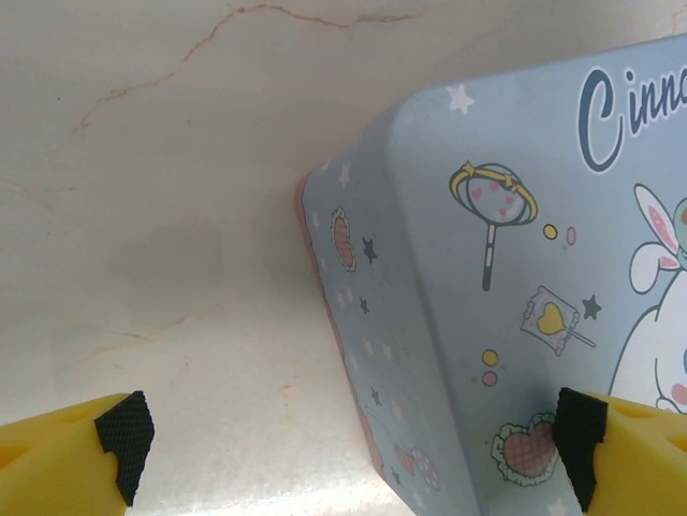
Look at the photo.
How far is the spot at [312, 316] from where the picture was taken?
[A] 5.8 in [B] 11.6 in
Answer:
[A]
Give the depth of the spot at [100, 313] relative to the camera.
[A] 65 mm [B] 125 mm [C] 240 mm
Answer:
[B]
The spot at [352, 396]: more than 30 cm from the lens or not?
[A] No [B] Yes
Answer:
[A]
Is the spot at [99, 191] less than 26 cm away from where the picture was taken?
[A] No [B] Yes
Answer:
[B]
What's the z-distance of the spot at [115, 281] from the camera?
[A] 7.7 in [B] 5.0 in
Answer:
[B]
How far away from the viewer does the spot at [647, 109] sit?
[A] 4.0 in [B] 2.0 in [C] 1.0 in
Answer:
[A]
